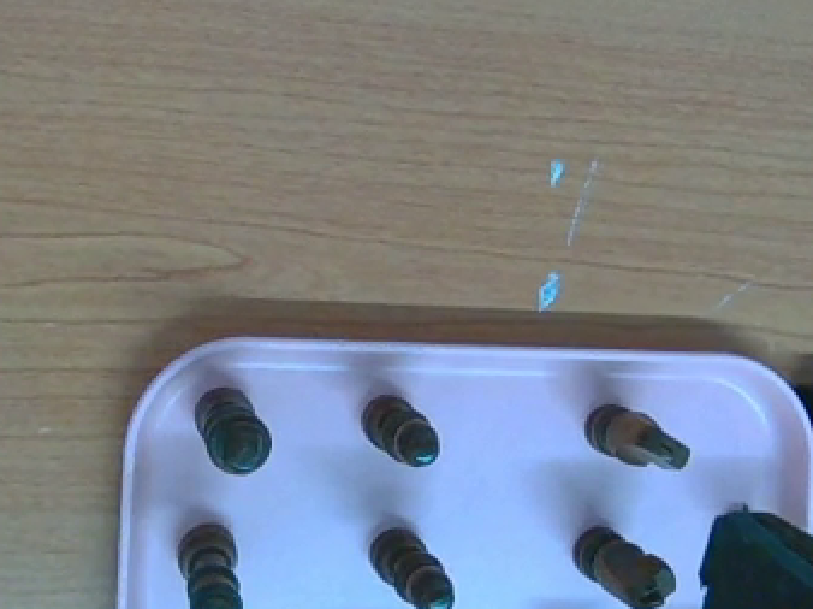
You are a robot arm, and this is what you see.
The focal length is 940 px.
| tool tip to the pink tray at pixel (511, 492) (meters) | 0.22 |
| forward reach from the gripper tips to the pawn at pixel (398, 429) (meters) | 0.14 |
